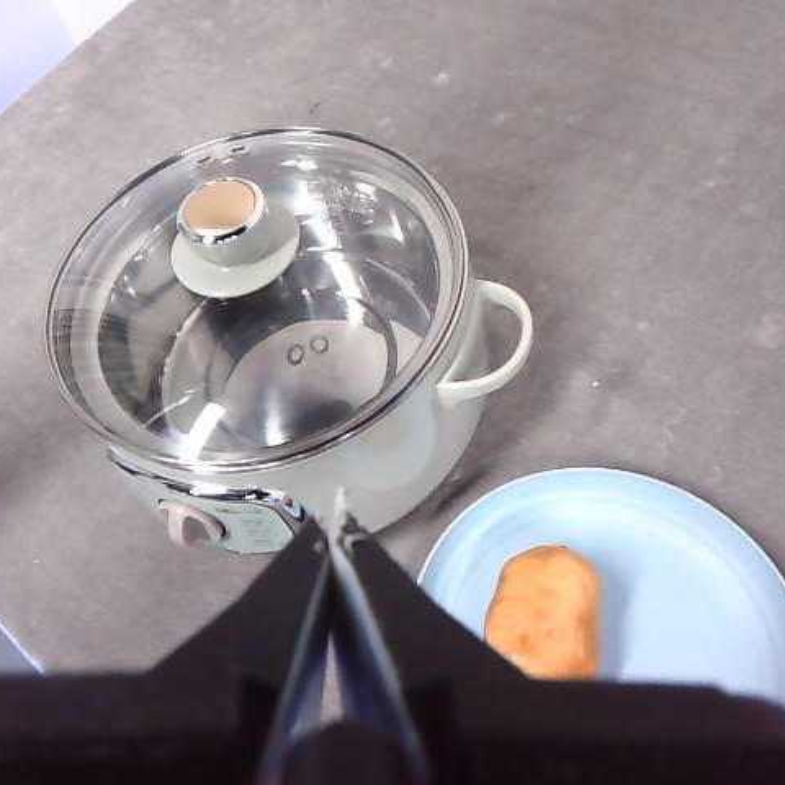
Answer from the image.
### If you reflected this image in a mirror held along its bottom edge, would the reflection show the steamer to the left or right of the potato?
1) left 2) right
1

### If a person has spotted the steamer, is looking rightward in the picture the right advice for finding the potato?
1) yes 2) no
1

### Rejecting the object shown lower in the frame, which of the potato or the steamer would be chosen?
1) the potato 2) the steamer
2

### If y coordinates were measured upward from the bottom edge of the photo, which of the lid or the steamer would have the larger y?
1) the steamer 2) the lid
2

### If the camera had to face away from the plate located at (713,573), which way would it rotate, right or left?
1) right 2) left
2

